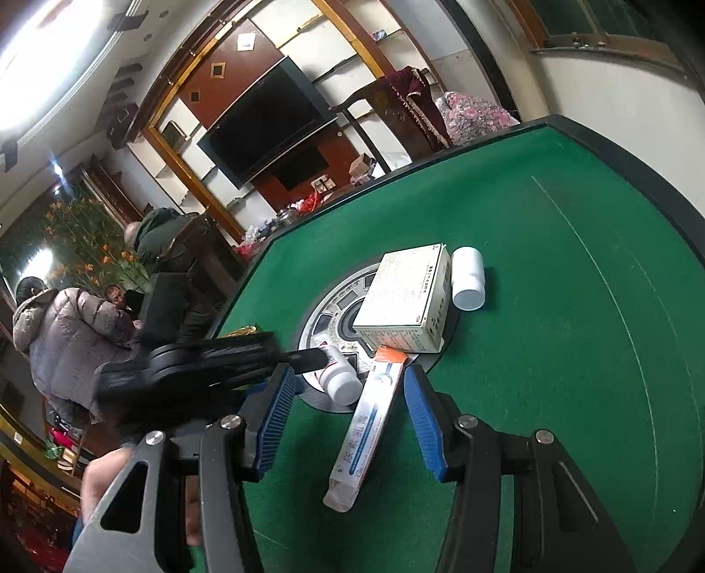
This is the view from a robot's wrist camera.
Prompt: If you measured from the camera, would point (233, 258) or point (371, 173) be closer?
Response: Point (233, 258) is in front.

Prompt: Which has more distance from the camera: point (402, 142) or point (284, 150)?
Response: It would be point (284, 150).

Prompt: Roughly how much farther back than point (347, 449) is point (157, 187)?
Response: Approximately 2.16 m.

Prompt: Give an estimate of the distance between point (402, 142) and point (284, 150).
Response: Approximately 1.30 m.

